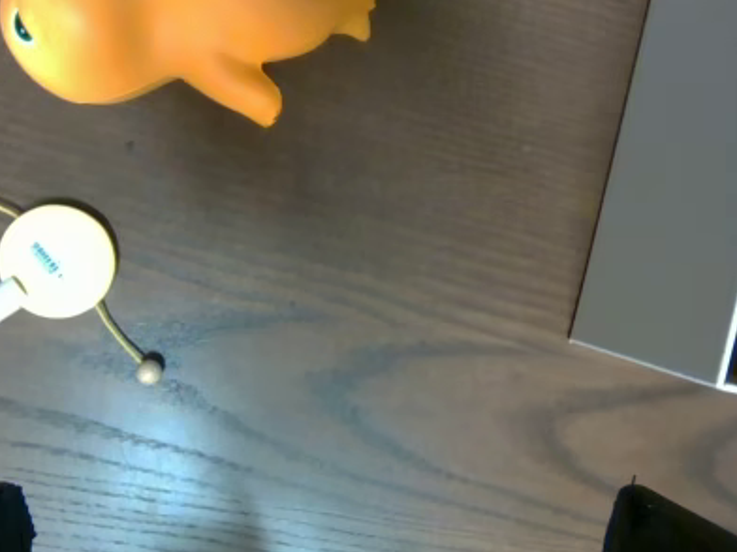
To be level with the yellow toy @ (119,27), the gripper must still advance 6.4 inches.
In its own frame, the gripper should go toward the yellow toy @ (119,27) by 2.6 inches to the left and 2.6 inches up.
